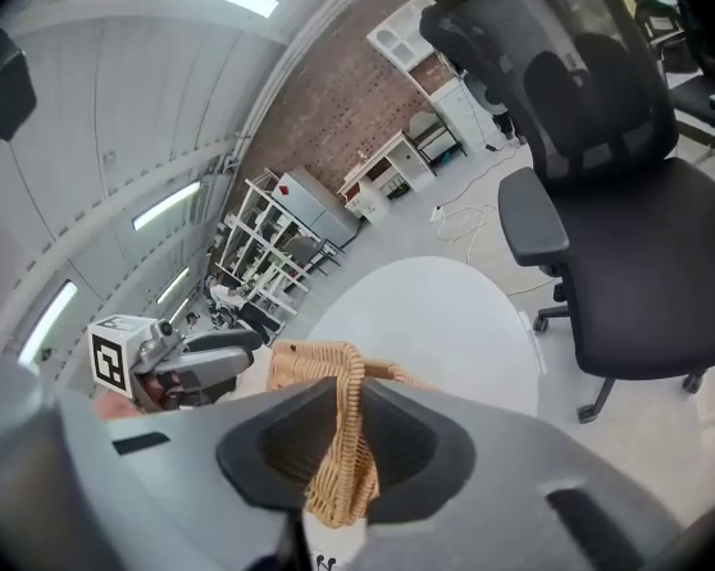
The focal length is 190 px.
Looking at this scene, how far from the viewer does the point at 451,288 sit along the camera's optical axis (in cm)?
25.9

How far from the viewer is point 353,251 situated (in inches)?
116.26

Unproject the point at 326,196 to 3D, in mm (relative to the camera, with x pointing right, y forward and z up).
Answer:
(-537, 3134, 1555)

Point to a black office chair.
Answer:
[601,205]

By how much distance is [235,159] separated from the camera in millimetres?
2732

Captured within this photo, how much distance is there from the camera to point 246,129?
7.488ft

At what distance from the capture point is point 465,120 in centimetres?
163.5

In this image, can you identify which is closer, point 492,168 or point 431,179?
point 492,168

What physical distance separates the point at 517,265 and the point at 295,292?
4003 millimetres

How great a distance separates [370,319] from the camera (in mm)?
372

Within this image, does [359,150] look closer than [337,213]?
Yes

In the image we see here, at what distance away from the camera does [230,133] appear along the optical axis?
8.185 feet

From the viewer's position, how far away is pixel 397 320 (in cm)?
31.2

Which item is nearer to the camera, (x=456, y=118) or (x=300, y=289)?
(x=456, y=118)

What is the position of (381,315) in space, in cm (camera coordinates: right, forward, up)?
(4.4, 35.4, -5.6)

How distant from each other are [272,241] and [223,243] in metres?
1.666

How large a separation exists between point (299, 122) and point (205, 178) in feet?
6.656

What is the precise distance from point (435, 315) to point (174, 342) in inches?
13.07
